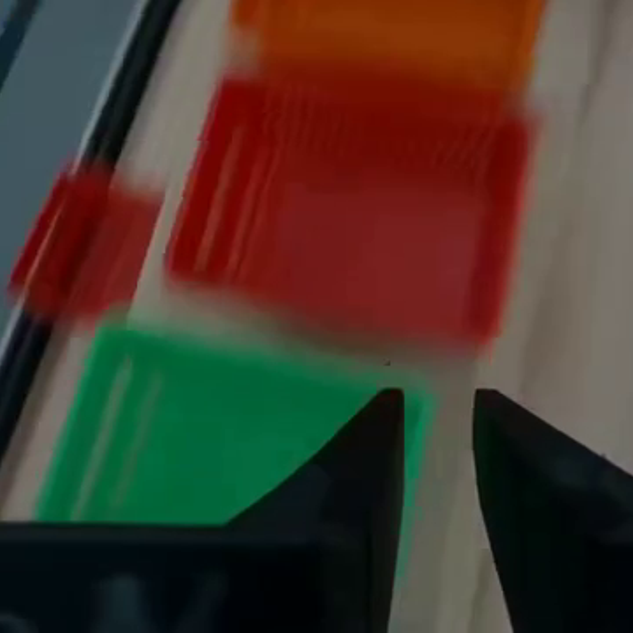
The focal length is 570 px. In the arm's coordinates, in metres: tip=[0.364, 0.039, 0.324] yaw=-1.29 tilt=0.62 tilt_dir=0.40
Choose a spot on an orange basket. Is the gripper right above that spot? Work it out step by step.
Orange basket: pixel (458, 43)
Spot straight below the gripper: (448, 464)
Offset right in the picture ≈ 0.012 m
Offset up in the picture ≈ 0.229 m
Picture right, in the arm's axes = (cos(yaw), sin(yaw)) = (cos(-1.29), sin(-1.29)) = (0.277, -0.961)
Picture up, in the arm's axes = (-sin(yaw), cos(yaw)) = (0.961, 0.277)
Move = offset right * picture right + offset up * picture up = 0.012 * (0.277, -0.961) + 0.229 * (0.961, 0.277) = (0.223, 0.052) m
New position = tip + move = (0.364, 0.039) + (0.223, 0.052) = (0.587, 0.091) m
Length of the move = sqrt(0.223^2 + 0.052^2) = 0.229 m
Lined up (within 0.02 m)? 0.229 >= 0.02, so no
